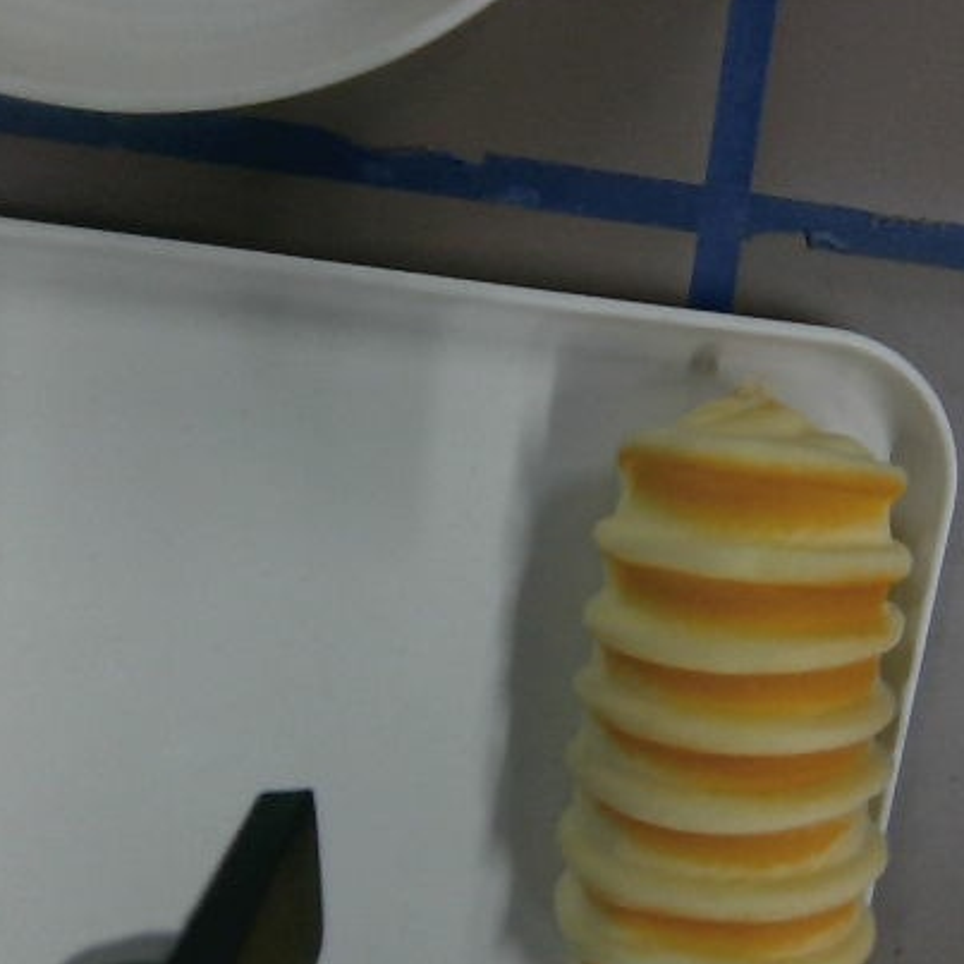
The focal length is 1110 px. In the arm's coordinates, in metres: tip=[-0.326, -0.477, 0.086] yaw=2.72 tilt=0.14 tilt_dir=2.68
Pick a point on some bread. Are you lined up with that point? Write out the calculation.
Bread: pixel (742, 723)
Going straight down, the gripper lands at: (584, 666)
Gap right in the picture ≈ 0.026 m
Gap up in the picture ≈ -0.006 m
Picture right, in the arm's axes = (cos(yaw), sin(yaw)) = (cos(2.72), sin(2.72)) = (-0.912, 0.409)
Picture up, in the arm's axes = (-sin(yaw), cos(yaw)) = (-0.409, -0.912)
Move = gap right · picture right + gap up · picture up = 0.026 · (-0.912, 0.409) + (-0.006) · (-0.409, -0.912) = (-0.021, 0.016) m
Goal = tip + move = (-0.326, -0.477) + (-0.021, 0.016) = (-0.347, -0.461) m
Length of the move = √((-0.021)² + 0.016²) = 0.026 m
Lined up (within 0.02 m)? 0.026 ≥ 0.02, so no
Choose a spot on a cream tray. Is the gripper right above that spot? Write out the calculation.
Cream tray: pixel (159, 556)
Going straight down, the gripper lands at: (584, 666)
Gap right in the picture ≈ -0.084 m
Gap up in the picture ≈ 0.021 m
Picture right, in the arm's axes = (cos(yaw), sin(yaw)) = (cos(2.72), sin(2.72)) = (-0.912, 0.409)
Picture up, in the arm's axes = (-sin(yaw), cos(yaw)) = (-0.409, -0.912)
Move = gap right · picture right + gap up · picture up = -0.084 · (-0.912, 0.409) + 0.021 · (-0.409, -0.912) = (0.068, -0.054) m
Goal = tip + move = (-0.326, -0.477) + (0.068, -0.054) = (-0.258, -0.531) m
Length of the move = √(0.068² + (-0.054)²) = 0.087 m
Lined up (within 0.02 m)? 0.087 ≥ 0.02, so no
